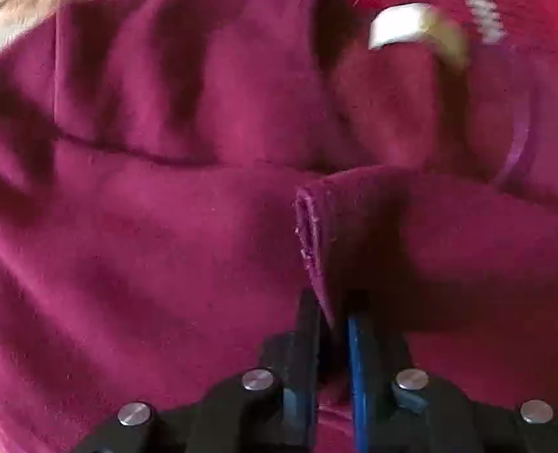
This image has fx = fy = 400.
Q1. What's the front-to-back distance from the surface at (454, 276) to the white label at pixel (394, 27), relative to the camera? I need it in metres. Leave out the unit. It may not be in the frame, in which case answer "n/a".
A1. 0.034

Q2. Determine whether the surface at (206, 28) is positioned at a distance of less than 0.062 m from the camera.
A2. no

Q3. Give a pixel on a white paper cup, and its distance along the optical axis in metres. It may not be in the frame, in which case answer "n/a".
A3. n/a

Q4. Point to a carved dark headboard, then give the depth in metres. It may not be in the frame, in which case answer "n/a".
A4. n/a

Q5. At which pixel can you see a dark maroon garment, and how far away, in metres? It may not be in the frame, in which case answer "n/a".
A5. (181, 227), 0.131 m

